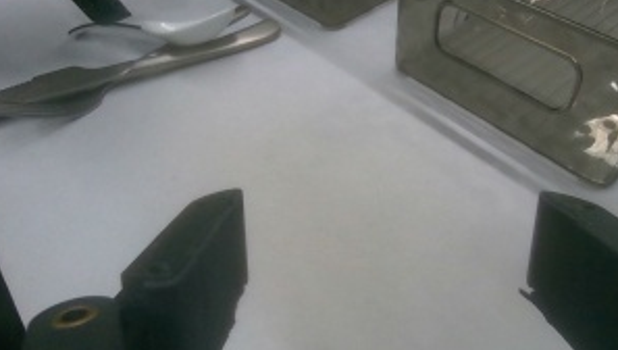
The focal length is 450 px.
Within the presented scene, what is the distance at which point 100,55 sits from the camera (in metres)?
0.336

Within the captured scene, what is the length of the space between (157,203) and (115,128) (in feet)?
0.230

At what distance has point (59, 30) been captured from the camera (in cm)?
36.2

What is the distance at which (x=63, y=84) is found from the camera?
0.300 m

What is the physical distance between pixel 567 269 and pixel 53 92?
30.6 centimetres

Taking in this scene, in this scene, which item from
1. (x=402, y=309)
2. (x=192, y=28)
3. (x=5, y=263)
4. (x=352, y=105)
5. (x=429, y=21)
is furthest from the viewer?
(x=192, y=28)

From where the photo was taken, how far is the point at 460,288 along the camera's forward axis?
19.2 cm

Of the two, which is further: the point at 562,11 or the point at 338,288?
the point at 562,11

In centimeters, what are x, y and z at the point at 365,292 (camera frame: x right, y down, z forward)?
(2.5, 5.2, 19.6)

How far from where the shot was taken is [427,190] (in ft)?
0.755

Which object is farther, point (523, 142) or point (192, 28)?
point (192, 28)

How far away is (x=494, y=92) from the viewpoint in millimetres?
240

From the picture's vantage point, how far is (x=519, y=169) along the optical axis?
234 mm

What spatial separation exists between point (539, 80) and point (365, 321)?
0.588 ft

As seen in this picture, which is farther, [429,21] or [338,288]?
[429,21]

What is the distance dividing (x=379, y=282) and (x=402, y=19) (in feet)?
0.517

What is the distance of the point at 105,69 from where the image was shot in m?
0.310

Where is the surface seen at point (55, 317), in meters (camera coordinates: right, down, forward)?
(-0.034, 0.019, 0.064)

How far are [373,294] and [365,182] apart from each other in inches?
2.54

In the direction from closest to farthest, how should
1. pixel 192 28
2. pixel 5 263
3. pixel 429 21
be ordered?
pixel 5 263 → pixel 429 21 → pixel 192 28

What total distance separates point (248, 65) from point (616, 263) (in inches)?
10.85

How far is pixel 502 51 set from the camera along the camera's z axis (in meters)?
0.280

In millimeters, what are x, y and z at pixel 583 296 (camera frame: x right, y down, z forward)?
(51, 23, 79)
